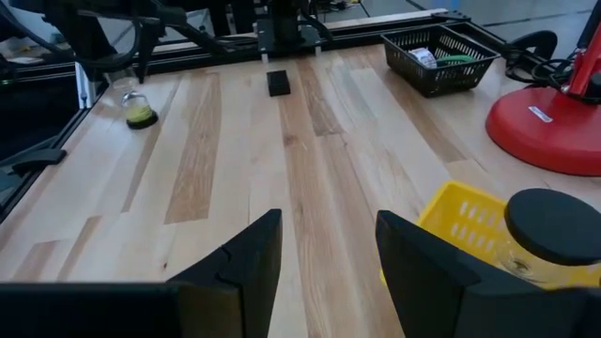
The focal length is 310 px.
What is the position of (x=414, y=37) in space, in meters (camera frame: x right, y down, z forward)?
(0.197, -0.234, 0.530)

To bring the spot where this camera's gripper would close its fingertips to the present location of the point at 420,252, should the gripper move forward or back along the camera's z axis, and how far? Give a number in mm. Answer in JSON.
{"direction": "back", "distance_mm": 35}

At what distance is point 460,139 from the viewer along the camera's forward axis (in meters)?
0.375

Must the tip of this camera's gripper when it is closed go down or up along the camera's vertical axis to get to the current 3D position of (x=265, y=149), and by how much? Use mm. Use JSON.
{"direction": "up", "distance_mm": 46}

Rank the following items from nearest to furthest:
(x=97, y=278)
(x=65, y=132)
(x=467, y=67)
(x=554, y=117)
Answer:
1. (x=97, y=278)
2. (x=554, y=117)
3. (x=467, y=67)
4. (x=65, y=132)

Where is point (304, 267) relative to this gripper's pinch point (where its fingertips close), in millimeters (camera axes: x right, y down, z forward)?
(-8, 64, 154)

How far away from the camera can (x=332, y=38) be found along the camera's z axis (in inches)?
24.60

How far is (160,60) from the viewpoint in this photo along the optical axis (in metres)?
0.614

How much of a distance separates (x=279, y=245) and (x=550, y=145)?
1.152 feet

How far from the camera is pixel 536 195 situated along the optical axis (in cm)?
17.1

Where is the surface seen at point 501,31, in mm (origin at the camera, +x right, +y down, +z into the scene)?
(1922, -1342, 2902)

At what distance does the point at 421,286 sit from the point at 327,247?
20.8 cm

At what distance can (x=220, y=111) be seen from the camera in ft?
1.565

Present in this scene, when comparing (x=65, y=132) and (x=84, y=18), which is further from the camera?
(x=65, y=132)

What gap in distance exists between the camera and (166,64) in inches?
23.81

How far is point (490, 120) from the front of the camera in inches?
14.86

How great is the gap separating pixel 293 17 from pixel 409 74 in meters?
0.257

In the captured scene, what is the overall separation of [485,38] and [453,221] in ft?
1.578

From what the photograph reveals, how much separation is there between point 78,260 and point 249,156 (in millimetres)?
204

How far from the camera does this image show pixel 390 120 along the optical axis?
0.418 meters

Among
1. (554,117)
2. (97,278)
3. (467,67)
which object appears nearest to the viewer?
(97,278)

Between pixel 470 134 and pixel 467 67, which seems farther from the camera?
pixel 467 67

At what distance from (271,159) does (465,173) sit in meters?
0.221

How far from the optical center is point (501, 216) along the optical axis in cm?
22.9

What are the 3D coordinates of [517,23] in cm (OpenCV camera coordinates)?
(215.4, -146.8, 301.1)

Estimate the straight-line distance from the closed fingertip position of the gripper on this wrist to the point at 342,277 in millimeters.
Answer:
162

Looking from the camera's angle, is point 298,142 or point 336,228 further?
point 298,142
